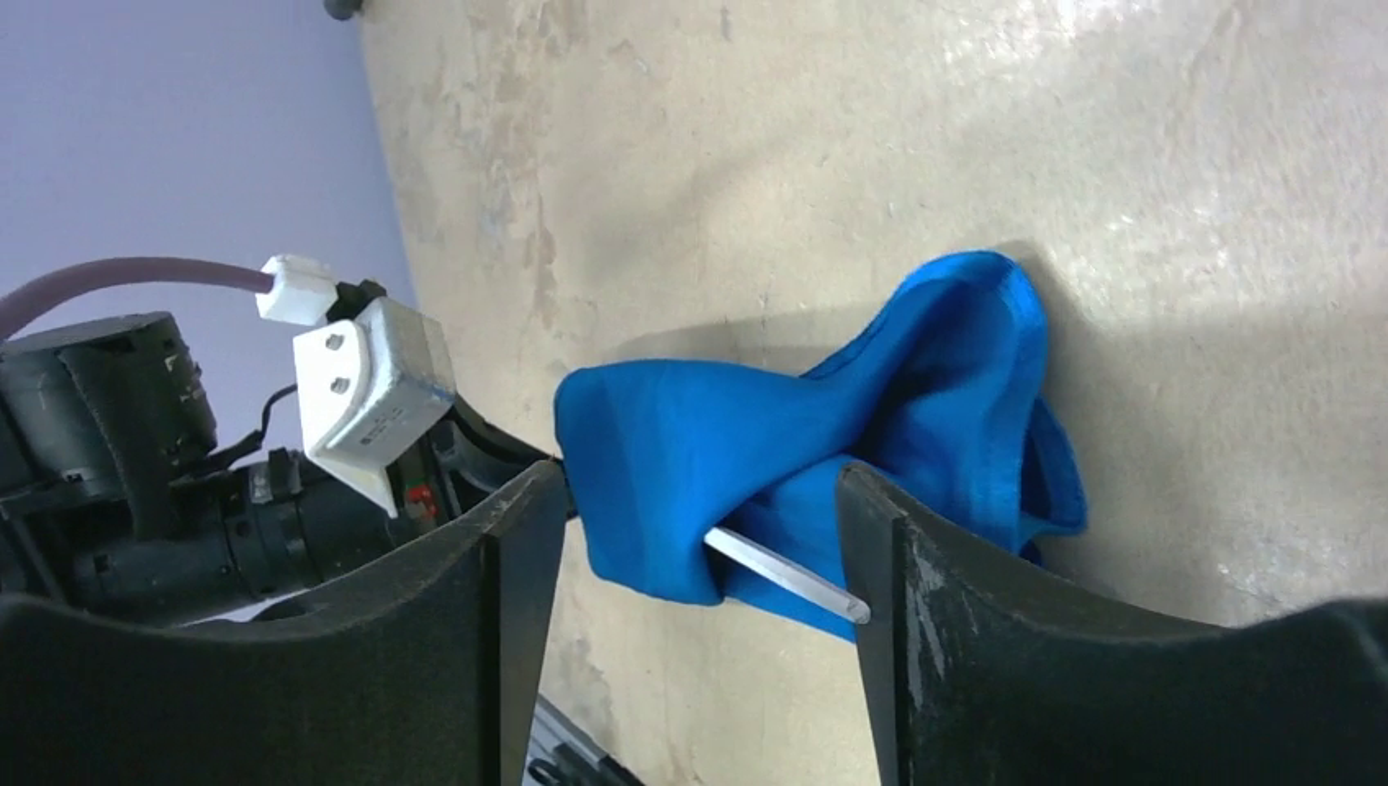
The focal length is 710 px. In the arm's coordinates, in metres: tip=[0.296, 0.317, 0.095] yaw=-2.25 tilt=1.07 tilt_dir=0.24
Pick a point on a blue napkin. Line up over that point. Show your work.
Blue napkin: pixel (706, 442)
Spot straight below the gripper: (899, 417)
Gap right in the picture ≈ -0.061 m
Gap up in the picture ≈ -0.023 m
Picture right, in the arm's axes = (cos(yaw), sin(yaw)) = (cos(-2.25), sin(-2.25)) = (-0.628, -0.778)
Picture up, in the arm's axes = (-sin(yaw), cos(yaw)) = (0.778, -0.628)
Move = gap right × picture right + gap up × picture up = -0.061 × (-0.628, -0.778) + (-0.023) × (0.778, -0.628) = (0.020, 0.062) m
Goal = tip + move = (0.296, 0.317) + (0.020, 0.062) = (0.316, 0.379) m
Length of the move = √(0.020² + 0.062²) = 0.065 m
Lined up already (within 0.02 m)? 0.065 ≥ 0.02, so no
